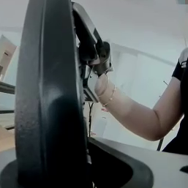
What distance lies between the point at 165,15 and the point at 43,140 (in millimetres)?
3065

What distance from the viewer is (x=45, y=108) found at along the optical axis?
5.9cm

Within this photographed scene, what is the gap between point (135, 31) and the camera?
199.6 centimetres

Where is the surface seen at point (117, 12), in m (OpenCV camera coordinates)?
(0.549, -1.671, 1.973)

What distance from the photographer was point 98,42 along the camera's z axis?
196mm

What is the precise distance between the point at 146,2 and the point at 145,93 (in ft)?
6.561

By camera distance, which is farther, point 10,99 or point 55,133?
point 10,99

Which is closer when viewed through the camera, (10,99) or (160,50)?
(160,50)

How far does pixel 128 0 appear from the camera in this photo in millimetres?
1948

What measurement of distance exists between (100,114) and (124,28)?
214.0 centimetres

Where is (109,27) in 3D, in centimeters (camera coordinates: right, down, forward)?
(34.2, -130.7, 198.1)

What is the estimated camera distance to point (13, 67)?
131.51 inches

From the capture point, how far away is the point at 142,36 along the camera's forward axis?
78.80 inches

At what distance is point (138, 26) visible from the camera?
1991mm

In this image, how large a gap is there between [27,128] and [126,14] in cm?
265.0

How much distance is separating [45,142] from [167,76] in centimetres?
250.2

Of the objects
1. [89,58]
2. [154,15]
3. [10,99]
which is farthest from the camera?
[10,99]

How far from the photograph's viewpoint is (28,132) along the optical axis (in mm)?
57

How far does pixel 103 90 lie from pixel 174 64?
250.9 cm

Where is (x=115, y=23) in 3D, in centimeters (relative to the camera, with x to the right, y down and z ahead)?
(47.0, -139.4, 198.2)

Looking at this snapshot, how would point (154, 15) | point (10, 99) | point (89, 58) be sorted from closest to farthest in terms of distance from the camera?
1. point (89, 58)
2. point (154, 15)
3. point (10, 99)

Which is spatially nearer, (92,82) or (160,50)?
(92,82)

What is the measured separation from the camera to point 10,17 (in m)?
1.852
